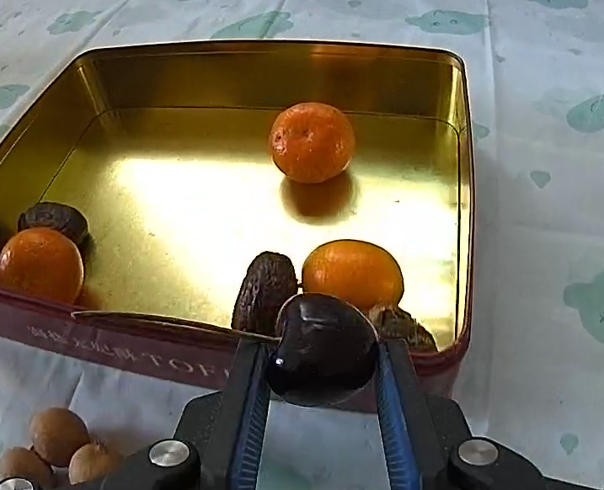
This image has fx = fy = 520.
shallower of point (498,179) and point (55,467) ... point (55,467)
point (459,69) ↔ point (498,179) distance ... 61 millimeters
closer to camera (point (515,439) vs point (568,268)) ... point (515,439)
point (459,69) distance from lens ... 241 millimeters
